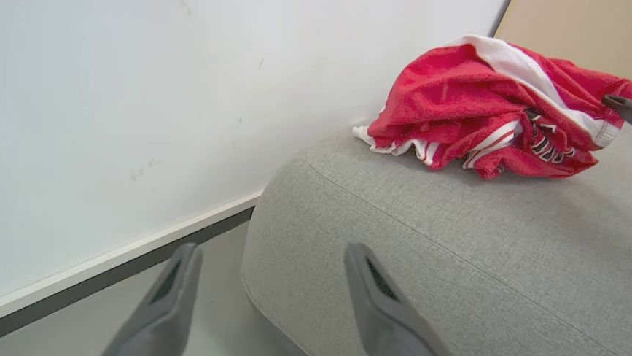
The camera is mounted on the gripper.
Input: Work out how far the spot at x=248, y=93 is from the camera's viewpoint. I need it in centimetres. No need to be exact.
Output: 64 centimetres.
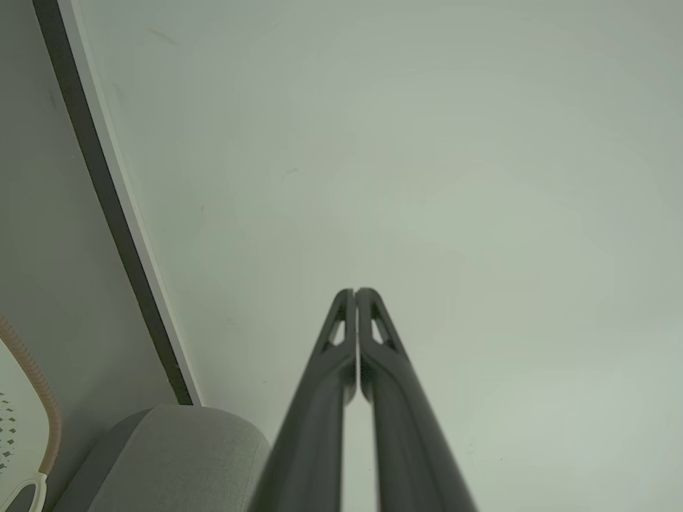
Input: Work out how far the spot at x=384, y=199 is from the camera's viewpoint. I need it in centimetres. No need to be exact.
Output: 65 centimetres.
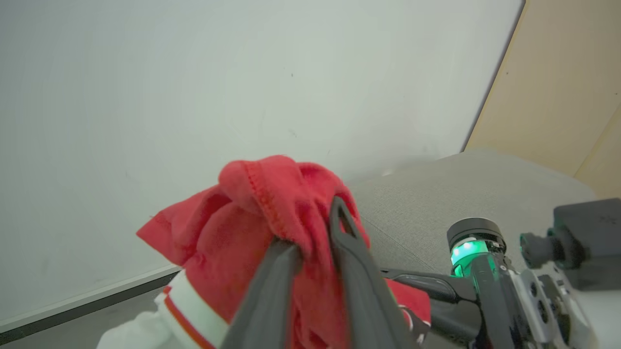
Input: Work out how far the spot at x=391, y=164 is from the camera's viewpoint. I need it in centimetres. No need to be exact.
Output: 118 centimetres.
